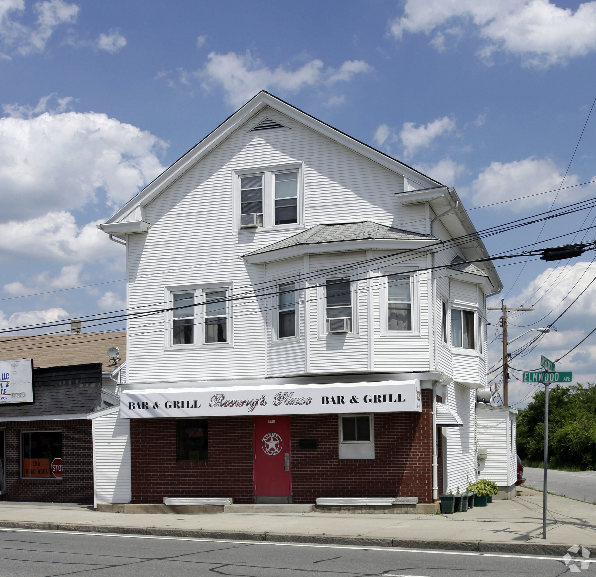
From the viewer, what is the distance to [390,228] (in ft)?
58.5

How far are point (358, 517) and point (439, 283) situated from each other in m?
6.36

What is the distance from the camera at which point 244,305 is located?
18.8 meters

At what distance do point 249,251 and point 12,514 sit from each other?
9177 mm

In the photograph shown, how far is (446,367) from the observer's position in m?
18.5

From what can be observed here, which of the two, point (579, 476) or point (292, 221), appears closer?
point (292, 221)

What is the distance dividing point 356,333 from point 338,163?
4.87m

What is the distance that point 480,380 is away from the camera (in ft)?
68.6

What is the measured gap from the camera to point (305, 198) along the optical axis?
18844 mm

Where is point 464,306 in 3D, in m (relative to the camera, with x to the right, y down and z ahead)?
(4.87, 0.52, 20.14)

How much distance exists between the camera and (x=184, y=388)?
737 inches

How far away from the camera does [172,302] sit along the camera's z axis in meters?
19.7

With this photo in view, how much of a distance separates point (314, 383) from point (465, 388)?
20.1 feet

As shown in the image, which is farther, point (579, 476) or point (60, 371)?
point (579, 476)

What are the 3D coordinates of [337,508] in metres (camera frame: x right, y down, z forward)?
(0.96, 5.31, 16.53)

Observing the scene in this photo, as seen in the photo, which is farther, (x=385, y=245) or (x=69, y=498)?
(x=69, y=498)

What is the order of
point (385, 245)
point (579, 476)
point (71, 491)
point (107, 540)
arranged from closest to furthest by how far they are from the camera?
point (107, 540)
point (385, 245)
point (71, 491)
point (579, 476)

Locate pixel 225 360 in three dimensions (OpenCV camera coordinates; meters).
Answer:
(-1.97, 1.96, 18.72)

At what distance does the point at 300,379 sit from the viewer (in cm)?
1744

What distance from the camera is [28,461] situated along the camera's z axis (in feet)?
72.3

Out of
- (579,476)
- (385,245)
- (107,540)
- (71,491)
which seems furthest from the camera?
(579,476)

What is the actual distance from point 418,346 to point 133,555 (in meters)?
8.50

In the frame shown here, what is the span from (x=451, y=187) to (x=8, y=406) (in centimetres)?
1559
